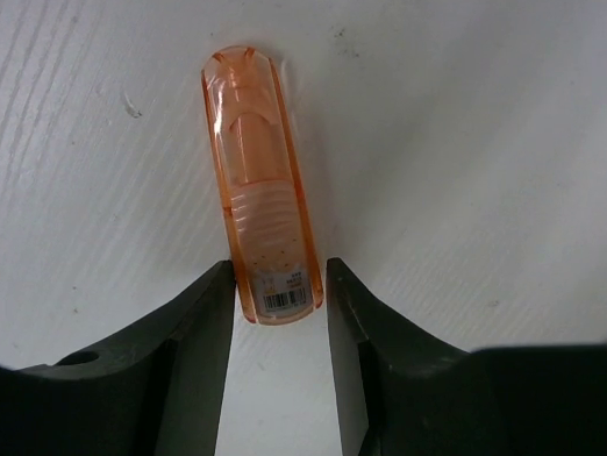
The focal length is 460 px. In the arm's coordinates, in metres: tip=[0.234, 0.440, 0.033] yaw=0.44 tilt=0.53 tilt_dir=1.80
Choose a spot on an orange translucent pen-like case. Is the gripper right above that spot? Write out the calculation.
Orange translucent pen-like case: pixel (262, 192)
Going straight down, the gripper lands at: (280, 269)
Gap right in the image: about -0.005 m
Gap up in the image: about 0.029 m
Image right, in the arm's axes = (cos(yaw), sin(yaw)) = (cos(0.44), sin(0.44)) = (0.905, 0.426)
Image up, in the arm's axes = (-sin(yaw), cos(yaw)) = (-0.426, 0.905)
Move = gap right * image right + gap up * image up = -0.005 * (0.905, 0.426) + 0.029 * (-0.426, 0.905) = (-0.017, 0.024) m
Goal = tip + move = (0.234, 0.440) + (-0.017, 0.024) = (0.217, 0.464) m
Distance to move = sqrt((-0.017)^2 + 0.024^2) = 0.029 m
Lined up (within 0.02 m)? 0.029 >= 0.02, so no
